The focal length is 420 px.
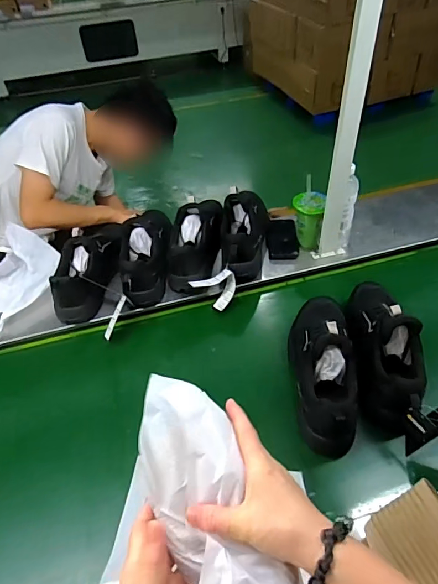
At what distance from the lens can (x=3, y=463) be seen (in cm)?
77.7

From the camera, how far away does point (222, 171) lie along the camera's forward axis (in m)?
2.83

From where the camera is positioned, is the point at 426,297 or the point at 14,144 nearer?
the point at 426,297

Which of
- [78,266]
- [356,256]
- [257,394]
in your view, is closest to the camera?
[257,394]

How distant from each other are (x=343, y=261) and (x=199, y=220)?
0.41m

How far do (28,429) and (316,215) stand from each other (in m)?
0.80

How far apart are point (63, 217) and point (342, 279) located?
0.79m

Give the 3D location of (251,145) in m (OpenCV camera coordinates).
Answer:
(0.219, -0.974, 2.804)

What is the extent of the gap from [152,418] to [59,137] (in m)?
1.00

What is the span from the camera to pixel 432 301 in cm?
100.4

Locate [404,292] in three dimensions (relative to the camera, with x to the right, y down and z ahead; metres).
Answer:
(0.461, 0.001, 1.047)

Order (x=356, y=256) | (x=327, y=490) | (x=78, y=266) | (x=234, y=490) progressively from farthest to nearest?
(x=356, y=256) → (x=78, y=266) → (x=327, y=490) → (x=234, y=490)

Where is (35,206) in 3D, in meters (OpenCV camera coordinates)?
(-0.503, -0.236, 1.156)

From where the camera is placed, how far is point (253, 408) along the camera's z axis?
83.9cm

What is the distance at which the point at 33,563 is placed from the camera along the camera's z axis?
0.68 m

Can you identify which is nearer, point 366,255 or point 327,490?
point 327,490

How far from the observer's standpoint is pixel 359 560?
32.4 cm

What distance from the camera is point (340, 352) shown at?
0.76 metres

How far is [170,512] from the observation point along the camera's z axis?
1.247ft

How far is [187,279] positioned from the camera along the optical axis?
1.02m

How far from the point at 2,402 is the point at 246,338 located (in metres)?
0.53

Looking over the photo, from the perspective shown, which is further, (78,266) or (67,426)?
(78,266)

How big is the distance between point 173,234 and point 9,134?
1.816 ft
